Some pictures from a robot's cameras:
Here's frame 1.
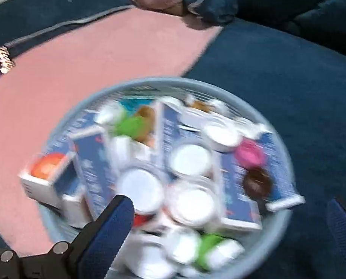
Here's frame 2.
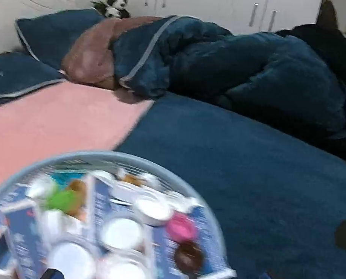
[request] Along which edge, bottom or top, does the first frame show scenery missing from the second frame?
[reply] bottom
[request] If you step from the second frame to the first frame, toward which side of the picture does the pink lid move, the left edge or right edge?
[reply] right edge
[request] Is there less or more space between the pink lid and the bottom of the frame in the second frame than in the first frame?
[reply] less
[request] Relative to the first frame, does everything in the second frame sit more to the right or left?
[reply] left
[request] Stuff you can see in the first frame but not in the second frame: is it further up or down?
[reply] down
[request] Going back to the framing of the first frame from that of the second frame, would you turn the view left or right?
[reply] left
